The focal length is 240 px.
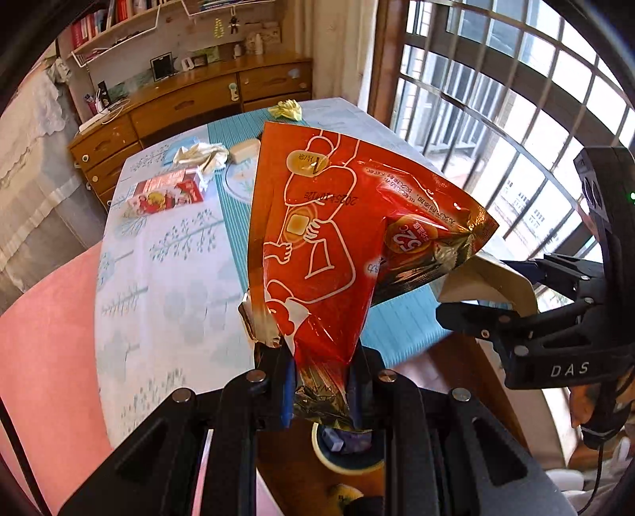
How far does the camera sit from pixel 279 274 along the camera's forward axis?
9.6 centimetres

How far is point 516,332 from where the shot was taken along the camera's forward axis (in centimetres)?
8.4

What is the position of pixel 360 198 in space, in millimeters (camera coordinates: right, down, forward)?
(17, -27, 90)

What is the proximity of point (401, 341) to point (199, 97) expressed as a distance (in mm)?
1113

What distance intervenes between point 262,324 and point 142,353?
23.7 cm

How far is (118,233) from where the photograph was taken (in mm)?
324

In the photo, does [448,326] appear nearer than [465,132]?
Yes

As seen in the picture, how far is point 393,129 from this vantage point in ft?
3.191

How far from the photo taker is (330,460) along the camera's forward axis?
507 millimetres

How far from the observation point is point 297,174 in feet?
0.326

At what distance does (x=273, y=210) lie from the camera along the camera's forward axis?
0.102 metres

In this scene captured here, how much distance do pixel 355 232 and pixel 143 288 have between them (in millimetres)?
314

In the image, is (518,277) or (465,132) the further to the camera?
(465,132)

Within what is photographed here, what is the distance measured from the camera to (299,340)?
90mm

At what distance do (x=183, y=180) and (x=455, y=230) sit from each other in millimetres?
361

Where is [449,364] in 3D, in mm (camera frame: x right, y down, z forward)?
(550, 397, 849)

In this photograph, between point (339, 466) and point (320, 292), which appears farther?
point (339, 466)

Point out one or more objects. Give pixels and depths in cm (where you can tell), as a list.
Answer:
- round bin (337, 457)
- barred window (516, 119)
- orange-red foil pouch (330, 238): 9.1 cm
